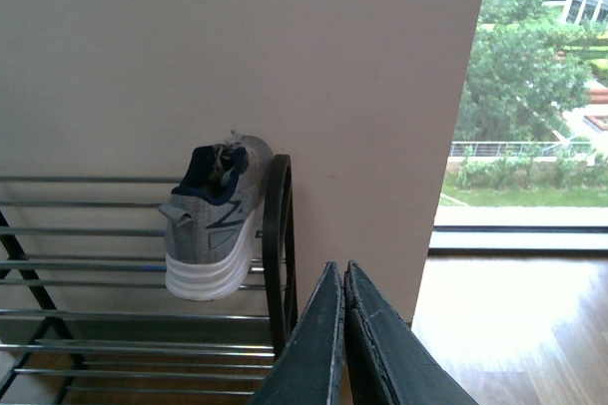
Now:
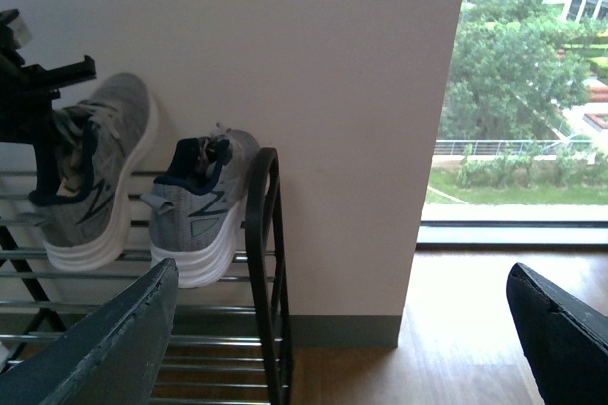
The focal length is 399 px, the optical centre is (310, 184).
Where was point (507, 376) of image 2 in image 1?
[517, 384]
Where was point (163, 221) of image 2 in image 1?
[180, 233]
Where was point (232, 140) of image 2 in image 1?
[247, 148]
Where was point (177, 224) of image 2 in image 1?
[195, 236]
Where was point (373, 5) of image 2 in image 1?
[390, 11]
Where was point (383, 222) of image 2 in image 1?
[395, 229]
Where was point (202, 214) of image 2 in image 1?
[219, 226]
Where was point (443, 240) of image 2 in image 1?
[450, 245]
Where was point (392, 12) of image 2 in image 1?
[409, 18]
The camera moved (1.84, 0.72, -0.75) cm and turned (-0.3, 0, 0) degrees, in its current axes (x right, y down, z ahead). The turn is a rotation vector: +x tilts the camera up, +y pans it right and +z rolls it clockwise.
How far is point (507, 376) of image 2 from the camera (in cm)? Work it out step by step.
Same point in image 1: (517, 384)
Lens distortion: small
With the camera's turn undone = (517, 384) rotated by (0.3, 0, 0) degrees = (516, 381)
Disparity in x = 516 - 507 = 9 px, too small to triangulate
Estimated depth: about 82.7 cm
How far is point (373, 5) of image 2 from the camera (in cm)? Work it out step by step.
Same point in image 1: (390, 11)
Lens distortion: small
With the camera's turn undone = (390, 11) rotated by (0.3, 0, 0) degrees = (390, 9)
Disparity in x = 390 - 373 = 17 px
Pixels from centre = 390 - 310 = 80 px
Depth = (focal length * move right - pixels from centre * move ahead) / disparity = (399 * 1.84 - 80 * (-0.75)) / 17 = (734.16 - (-60)) / 17 = 794.16 / 17 = 46.7 cm
